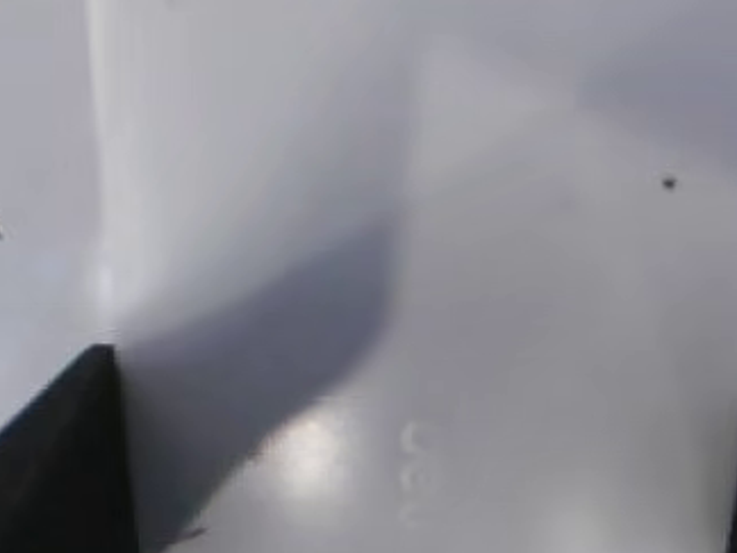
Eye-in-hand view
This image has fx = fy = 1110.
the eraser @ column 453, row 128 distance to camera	10 centimeters
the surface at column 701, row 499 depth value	11 centimeters
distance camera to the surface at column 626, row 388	11 centimeters
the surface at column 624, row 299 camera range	10 centimeters
